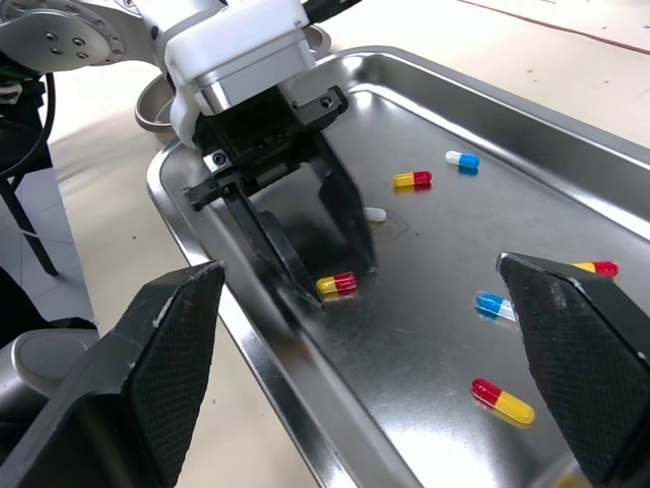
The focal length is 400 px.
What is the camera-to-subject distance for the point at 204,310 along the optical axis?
0.283ft

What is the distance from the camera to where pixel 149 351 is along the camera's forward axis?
0.203 ft

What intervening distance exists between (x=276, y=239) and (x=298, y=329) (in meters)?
0.045

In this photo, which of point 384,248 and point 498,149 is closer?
point 384,248

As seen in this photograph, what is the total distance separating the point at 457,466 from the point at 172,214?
0.190 meters

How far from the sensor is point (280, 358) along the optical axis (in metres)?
0.173

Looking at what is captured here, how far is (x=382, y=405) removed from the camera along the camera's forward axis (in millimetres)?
162

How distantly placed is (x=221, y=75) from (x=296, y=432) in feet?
0.397

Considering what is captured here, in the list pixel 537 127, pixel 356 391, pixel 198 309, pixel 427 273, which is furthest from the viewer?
pixel 537 127

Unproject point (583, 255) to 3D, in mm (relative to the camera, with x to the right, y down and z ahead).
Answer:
(122, 6, 186)

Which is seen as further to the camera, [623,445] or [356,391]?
[356,391]

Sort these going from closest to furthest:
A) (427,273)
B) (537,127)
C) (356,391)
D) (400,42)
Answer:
(356,391)
(427,273)
(537,127)
(400,42)

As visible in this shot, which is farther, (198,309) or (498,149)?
(498,149)

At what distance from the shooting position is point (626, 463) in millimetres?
62

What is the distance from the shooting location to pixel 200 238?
21.7 cm

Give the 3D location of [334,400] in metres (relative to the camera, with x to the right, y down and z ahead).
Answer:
(0.004, 0.064, 0.162)

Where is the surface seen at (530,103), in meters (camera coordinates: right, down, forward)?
(0.120, -0.082, 0.231)

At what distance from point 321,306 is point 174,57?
0.125 meters

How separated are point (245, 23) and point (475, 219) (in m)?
0.150

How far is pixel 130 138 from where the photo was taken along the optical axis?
1.129 ft

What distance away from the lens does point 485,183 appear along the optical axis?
22.8cm

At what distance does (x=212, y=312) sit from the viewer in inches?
3.60

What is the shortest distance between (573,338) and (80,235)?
293 mm
